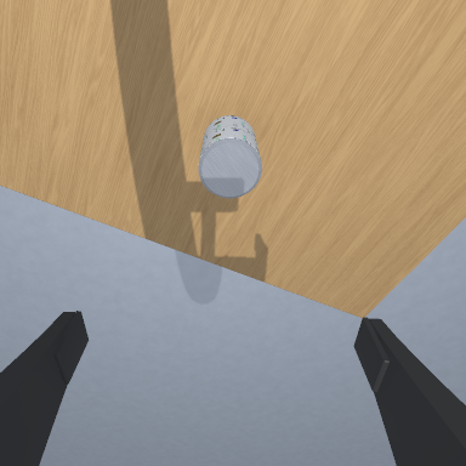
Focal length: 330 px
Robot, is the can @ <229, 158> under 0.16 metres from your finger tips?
no
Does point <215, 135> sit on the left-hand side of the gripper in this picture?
yes
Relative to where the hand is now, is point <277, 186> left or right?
Right!
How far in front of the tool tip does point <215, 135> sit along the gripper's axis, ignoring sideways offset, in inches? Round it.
Around 12 inches forward.
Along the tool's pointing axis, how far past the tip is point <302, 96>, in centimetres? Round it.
39 centimetres forward.
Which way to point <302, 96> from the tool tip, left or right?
Right, I think.
